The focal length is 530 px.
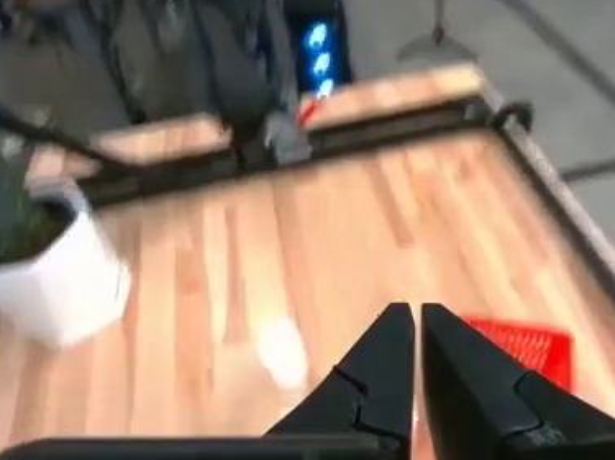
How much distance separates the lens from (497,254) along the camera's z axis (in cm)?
64.3

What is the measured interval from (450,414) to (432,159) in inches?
29.02

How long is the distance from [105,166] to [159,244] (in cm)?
13.3

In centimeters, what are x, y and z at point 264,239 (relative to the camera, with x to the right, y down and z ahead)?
(-5.4, 1.3, 72.4)

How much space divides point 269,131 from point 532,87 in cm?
195.8

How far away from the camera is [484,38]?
2714mm

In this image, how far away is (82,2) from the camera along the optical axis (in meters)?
1.632

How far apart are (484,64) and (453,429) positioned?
273.7cm

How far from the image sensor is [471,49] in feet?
8.710

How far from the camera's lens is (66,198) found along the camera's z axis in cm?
62.2

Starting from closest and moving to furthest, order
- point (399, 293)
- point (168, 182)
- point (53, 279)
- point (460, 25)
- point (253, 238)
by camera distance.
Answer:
point (53, 279), point (399, 293), point (253, 238), point (168, 182), point (460, 25)

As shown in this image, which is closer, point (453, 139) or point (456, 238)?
point (456, 238)

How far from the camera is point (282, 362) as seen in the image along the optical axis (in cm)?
58.9

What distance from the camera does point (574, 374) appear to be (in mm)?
518

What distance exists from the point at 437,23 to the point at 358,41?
1.415 feet

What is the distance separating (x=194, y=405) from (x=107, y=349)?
13.8 centimetres

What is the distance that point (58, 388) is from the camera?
2.018ft

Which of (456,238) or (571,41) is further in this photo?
(571,41)

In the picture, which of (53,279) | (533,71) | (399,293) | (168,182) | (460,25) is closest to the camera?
(53,279)

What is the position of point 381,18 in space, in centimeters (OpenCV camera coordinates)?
(42.1, -119.3, 300.3)

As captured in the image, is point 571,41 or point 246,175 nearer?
point 246,175

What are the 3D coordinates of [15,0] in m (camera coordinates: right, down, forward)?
(-0.800, -0.635, 1.595)

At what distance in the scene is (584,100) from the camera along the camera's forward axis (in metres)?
2.226
